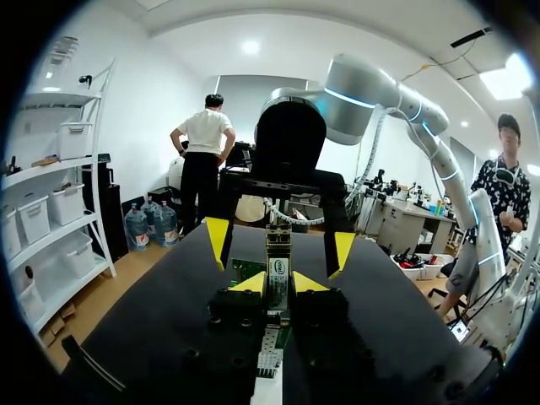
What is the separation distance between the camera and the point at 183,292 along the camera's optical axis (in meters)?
0.286

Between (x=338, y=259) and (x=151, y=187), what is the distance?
2.673 m

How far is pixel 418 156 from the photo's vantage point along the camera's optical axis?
2573 mm

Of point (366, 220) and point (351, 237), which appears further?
point (366, 220)

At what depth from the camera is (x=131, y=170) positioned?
1.589m

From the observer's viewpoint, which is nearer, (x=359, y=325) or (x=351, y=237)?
(x=351, y=237)

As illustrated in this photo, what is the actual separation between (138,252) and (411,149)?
4445mm

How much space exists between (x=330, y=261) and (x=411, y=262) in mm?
2019

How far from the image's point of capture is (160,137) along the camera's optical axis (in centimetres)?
203.1

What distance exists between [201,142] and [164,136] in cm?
133.7

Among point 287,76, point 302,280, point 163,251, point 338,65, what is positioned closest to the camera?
point 302,280

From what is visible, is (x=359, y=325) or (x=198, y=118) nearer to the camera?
(x=359, y=325)

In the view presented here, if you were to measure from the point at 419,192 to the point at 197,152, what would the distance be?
3.211 meters

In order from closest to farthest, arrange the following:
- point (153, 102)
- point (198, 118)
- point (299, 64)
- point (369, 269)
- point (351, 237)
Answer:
point (351, 237) < point (369, 269) < point (198, 118) < point (153, 102) < point (299, 64)

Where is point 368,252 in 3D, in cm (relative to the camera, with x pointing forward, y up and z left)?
(55.0, -16.2, -31.5)

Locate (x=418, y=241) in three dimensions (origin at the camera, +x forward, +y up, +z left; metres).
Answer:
(1.620, -0.426, -1.684)

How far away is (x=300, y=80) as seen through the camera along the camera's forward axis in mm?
2535

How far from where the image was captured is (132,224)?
1344 mm

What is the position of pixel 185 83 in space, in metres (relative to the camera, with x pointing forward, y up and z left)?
(2.127, 2.056, 1.550)

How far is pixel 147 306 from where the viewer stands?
21.8cm

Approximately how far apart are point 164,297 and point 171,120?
2.831m

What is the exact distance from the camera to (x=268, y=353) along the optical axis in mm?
109

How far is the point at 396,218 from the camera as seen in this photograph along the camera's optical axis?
1.627 meters
